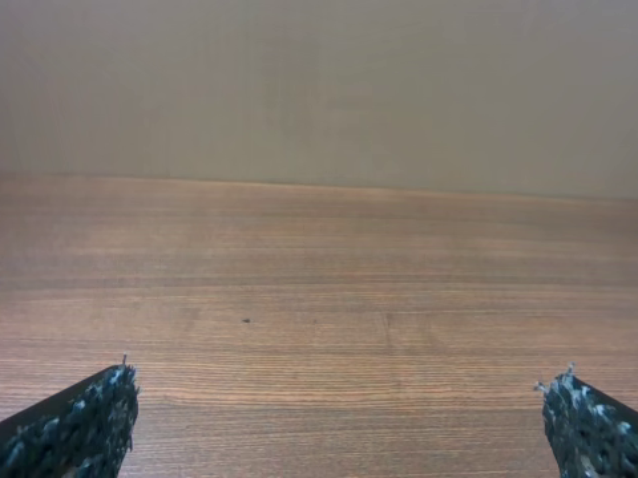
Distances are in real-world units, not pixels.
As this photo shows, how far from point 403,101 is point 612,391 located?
40.9cm

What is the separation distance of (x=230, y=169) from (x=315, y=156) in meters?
0.12

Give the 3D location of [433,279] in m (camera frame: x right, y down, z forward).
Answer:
(0.116, 0.041, 0.427)

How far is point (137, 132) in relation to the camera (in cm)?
58.7

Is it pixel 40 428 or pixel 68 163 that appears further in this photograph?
pixel 68 163

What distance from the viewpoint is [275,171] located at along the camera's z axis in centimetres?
61.6

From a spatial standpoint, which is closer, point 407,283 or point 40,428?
point 40,428

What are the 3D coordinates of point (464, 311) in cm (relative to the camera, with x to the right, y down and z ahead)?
(13.3, 6.6, 38.5)

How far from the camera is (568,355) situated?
0.34m

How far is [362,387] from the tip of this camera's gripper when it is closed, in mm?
227

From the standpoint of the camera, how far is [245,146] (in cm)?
59.7

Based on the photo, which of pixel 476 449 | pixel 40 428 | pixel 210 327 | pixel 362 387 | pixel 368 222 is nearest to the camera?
pixel 40 428

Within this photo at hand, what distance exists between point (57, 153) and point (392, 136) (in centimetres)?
45.3

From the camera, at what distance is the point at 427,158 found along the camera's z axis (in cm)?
60.6

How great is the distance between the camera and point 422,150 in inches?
23.64

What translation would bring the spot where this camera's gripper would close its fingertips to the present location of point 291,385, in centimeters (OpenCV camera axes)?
(-2.4, 7.0, 21.3)

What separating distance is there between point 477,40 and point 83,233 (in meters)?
0.52

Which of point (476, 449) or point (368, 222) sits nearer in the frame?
point (476, 449)

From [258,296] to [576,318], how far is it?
29.4 cm

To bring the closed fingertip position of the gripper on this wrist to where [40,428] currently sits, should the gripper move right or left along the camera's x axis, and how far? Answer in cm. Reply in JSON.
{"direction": "left", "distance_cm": 4.8}

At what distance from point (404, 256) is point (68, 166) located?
47.3 cm

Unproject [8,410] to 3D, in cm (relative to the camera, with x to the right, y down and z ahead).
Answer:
(-19.6, 10.9, 28.4)

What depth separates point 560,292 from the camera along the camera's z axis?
1.363 feet

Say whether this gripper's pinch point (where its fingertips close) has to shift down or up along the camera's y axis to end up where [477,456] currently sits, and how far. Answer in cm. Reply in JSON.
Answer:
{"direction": "down", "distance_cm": 10.3}

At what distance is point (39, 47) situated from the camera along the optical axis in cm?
53.4

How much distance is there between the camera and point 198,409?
0.29 meters

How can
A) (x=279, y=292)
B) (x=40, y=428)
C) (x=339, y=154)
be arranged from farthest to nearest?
(x=339, y=154) → (x=279, y=292) → (x=40, y=428)
